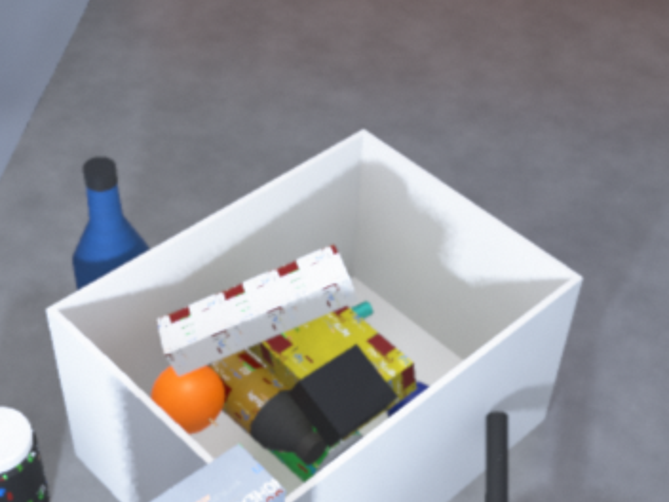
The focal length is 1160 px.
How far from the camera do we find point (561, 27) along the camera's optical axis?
181.6cm

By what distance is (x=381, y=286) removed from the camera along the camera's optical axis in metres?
1.364

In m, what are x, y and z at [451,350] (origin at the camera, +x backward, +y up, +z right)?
(-1.318, -0.114, 0.134)

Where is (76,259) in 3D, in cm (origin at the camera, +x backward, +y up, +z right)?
(-113.0, -0.9, -24.8)

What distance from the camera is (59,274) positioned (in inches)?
54.61

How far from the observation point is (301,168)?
1.204m

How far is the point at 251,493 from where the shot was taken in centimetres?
83.0

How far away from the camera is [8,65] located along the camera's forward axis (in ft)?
8.988

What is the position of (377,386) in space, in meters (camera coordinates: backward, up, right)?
(-1.039, -0.122, 0.039)

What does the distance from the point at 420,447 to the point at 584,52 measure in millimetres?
923

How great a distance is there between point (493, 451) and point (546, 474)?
151 millimetres

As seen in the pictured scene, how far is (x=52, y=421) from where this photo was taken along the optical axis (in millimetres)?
1232

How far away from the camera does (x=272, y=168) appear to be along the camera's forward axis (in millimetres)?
1543

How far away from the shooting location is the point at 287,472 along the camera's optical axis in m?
1.191
